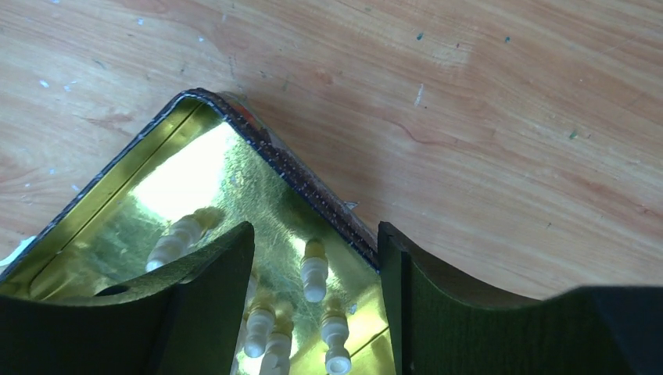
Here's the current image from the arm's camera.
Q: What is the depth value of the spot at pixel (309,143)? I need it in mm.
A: ~181 mm
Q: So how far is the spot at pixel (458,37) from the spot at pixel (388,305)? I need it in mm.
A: ~136 mm
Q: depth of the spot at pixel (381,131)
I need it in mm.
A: ~181 mm
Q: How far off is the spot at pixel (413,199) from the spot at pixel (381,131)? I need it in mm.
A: ~43 mm
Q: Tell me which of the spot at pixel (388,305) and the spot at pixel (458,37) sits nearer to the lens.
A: the spot at pixel (388,305)
